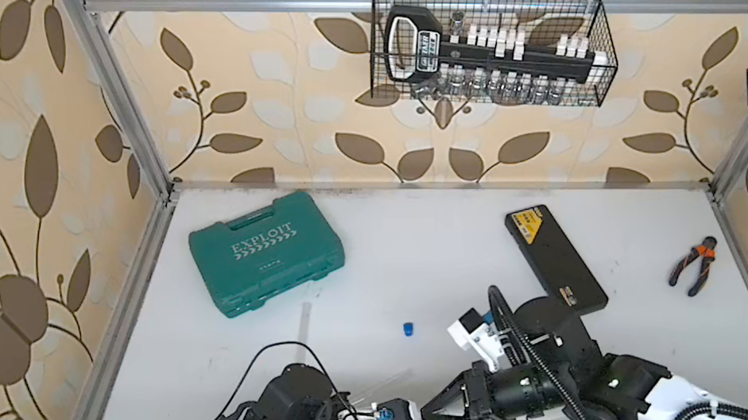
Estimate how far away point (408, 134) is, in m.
1.159
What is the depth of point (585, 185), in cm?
126.5
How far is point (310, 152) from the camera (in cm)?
120.2
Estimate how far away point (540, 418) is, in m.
0.670
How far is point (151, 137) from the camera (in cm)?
117.8
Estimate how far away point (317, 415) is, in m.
0.607
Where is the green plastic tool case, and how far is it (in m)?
(246, 260), 1.048 m
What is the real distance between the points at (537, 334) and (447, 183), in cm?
69.4
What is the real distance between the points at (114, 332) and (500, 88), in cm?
80.3
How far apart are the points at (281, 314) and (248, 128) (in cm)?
38.1
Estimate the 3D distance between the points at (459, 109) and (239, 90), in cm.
41.3
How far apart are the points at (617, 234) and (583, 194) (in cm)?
13.1
